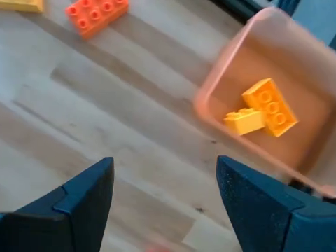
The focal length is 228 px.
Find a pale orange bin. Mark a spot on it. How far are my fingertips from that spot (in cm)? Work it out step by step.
Where the fingertips would meet: pixel (169, 165), depth ≈ 10.9 cm
Pale orange bin: pixel (282, 70), depth ≈ 29.6 cm
Forward = object depth - fingertip depth = 29.6 - 10.9 = 18.7 cm
Right of the fingertips ≈ 16.7 cm
Down from the fingertips ≈ -9.3 cm
Straight-line distance = sqrt(forward^2 + right^2 + down^2) = sqrt(18.7^2 + 16.7^2 + (-9.3)^2) = 26.7 cm
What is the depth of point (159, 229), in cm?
29.0
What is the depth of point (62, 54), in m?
0.266
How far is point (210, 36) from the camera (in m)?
0.288
